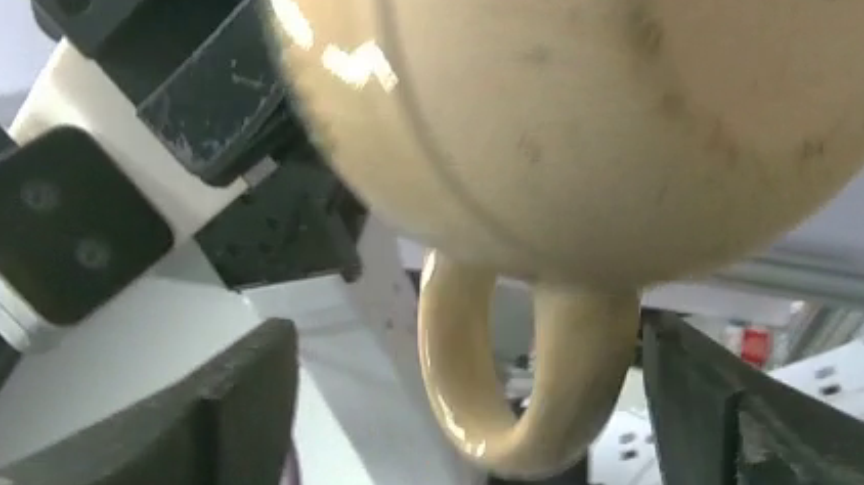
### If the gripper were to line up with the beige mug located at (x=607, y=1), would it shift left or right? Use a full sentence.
From the hand's current position, the beige mug located at (x=607, y=1) is to the right.

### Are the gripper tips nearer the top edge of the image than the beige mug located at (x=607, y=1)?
No.

